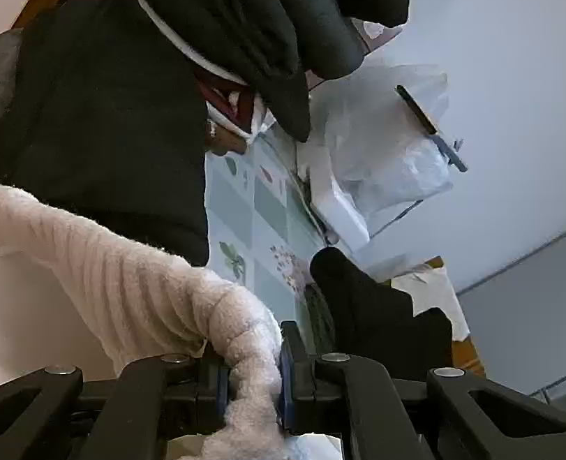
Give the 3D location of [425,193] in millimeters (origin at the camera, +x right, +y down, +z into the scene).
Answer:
(273, -68, 981)

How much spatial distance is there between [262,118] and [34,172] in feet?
0.958

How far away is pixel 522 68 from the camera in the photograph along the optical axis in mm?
1255

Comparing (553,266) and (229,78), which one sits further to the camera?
(553,266)

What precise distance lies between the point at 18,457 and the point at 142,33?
406 millimetres

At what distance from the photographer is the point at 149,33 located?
1.367 ft

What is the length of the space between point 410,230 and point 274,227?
0.851 m

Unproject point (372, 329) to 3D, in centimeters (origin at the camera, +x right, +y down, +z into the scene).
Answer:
(12.9, 14.2, 74.1)

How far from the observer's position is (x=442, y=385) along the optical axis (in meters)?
0.093

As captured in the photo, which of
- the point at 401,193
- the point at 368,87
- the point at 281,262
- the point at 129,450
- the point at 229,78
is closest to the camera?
the point at 129,450

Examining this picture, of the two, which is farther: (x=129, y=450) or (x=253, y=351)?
(x=253, y=351)

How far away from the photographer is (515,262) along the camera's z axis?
174.1 centimetres

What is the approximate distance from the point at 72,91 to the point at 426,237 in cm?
142.6

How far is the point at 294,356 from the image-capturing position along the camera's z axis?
0.374ft

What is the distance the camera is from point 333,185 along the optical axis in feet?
3.252

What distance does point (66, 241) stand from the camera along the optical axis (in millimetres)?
148

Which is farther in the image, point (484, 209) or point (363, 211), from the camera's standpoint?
point (484, 209)

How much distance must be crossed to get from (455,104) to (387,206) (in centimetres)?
48.1

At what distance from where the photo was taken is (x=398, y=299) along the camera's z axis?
89.2cm

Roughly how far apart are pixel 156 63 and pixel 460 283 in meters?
1.599

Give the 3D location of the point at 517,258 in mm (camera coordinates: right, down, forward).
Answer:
(829, 105, 1729)

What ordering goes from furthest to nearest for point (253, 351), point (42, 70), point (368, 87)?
point (368, 87), point (42, 70), point (253, 351)

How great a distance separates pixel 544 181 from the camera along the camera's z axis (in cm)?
151.4
